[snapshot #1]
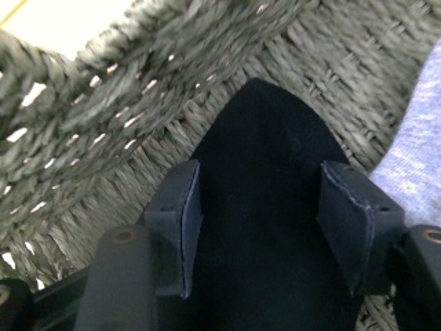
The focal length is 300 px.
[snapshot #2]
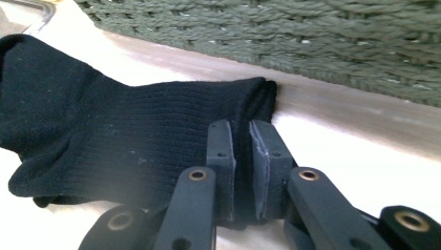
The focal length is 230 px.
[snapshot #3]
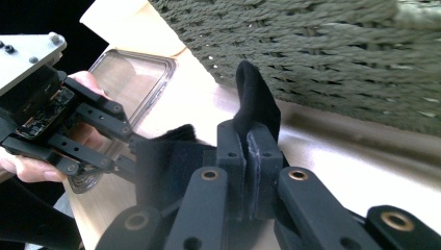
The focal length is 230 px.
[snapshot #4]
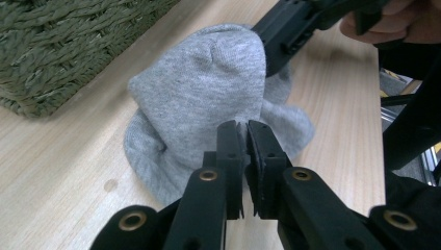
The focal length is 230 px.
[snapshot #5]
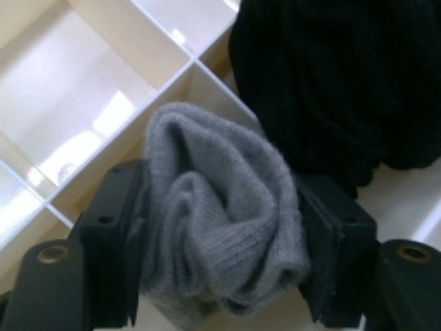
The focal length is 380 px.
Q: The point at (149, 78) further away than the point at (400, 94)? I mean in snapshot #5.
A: Yes.
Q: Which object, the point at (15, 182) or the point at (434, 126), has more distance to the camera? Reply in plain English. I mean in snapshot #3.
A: It's the point at (15, 182).
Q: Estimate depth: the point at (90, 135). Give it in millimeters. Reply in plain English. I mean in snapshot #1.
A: The point at (90, 135) sits about 91 millimetres away.
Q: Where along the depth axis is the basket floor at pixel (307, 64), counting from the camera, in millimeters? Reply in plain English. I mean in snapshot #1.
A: 115 millimetres from the camera.
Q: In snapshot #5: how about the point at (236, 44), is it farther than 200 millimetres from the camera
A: No.
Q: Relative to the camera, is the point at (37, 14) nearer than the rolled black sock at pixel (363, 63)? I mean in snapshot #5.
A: No.
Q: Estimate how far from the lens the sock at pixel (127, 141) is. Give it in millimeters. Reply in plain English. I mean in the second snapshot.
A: Close to 116 millimetres.
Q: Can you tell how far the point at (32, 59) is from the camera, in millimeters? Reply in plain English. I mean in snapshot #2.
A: Maybe 193 millimetres.
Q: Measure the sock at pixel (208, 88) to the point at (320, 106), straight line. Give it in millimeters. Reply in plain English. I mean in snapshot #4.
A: I get 112 millimetres.
